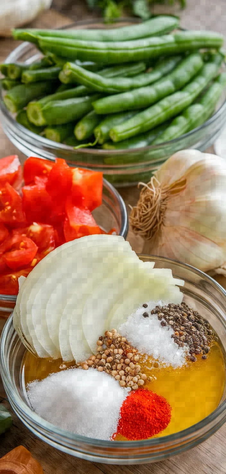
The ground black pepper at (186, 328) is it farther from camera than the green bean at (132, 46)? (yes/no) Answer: no
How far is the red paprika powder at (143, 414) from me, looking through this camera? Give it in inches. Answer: Maybe 11.0 inches.
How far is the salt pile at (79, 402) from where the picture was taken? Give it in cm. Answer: 28.2 centimetres from the camera.
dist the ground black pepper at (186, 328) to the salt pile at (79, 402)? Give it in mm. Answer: Close to 63 millimetres.
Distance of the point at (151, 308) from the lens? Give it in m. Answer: Roughly 0.314 metres from the viewpoint.
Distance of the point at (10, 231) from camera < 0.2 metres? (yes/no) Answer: no
